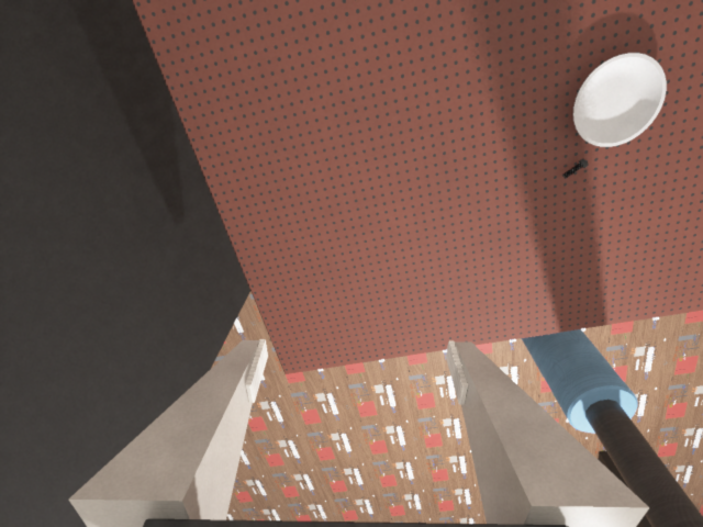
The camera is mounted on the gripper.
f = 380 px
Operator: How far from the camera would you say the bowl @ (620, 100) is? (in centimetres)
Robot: 35.0 cm
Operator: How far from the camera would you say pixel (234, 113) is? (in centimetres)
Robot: 37.0 cm
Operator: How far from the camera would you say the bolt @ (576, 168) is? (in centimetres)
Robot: 37.7 cm
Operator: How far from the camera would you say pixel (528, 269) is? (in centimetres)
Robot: 43.8 cm
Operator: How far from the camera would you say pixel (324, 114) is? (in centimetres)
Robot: 36.8 cm
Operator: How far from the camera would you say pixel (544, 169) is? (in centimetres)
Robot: 38.5 cm
